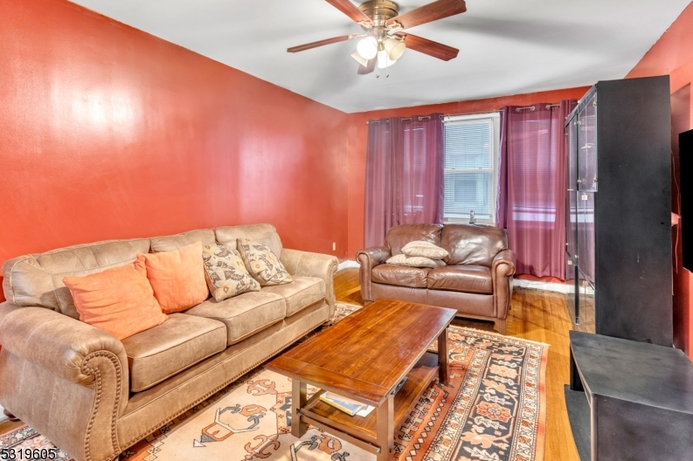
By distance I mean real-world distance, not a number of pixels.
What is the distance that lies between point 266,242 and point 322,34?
1848 mm

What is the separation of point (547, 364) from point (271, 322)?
1.99m

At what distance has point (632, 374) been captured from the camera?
5.26 feet

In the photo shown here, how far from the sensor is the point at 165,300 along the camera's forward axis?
2.20m

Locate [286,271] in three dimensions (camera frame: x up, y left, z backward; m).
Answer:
(-0.36, 0.53, -3.10)

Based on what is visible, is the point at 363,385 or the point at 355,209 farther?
the point at 355,209

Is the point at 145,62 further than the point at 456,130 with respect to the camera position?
No

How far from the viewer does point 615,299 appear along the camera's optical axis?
6.99 feet

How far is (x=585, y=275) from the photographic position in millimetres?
2726

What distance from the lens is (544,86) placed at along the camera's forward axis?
3987mm

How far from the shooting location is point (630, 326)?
211 cm

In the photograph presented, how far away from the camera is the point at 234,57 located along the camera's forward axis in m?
3.19

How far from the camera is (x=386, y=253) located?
4054 mm

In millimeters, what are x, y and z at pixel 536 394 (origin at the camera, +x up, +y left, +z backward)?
(-1004, -1163, -2164)

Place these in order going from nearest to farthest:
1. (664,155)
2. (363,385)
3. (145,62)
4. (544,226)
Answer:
1. (363,385)
2. (664,155)
3. (145,62)
4. (544,226)

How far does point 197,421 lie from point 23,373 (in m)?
0.89

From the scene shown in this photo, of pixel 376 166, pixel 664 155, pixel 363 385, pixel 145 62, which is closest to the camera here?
pixel 363 385

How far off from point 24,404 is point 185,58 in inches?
105

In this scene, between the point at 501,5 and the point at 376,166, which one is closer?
the point at 501,5

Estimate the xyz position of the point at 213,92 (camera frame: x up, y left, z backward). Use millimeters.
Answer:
(1284, 1231, -3272)

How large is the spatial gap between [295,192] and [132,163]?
199 cm

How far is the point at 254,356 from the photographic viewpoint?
2367mm

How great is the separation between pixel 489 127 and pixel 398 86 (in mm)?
1419
